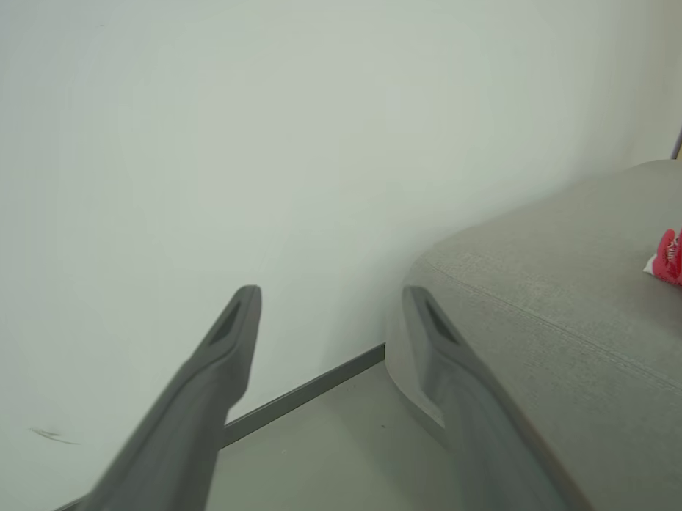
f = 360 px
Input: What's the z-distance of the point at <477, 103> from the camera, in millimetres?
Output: 617 millimetres
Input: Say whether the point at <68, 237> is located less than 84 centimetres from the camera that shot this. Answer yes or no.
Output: yes
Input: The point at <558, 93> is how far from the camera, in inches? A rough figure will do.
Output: 29 inches
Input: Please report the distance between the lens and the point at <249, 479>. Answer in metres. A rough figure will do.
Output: 0.53 metres
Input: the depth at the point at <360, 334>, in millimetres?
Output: 687 millimetres
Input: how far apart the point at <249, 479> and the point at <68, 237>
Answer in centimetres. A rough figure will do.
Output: 42 centimetres
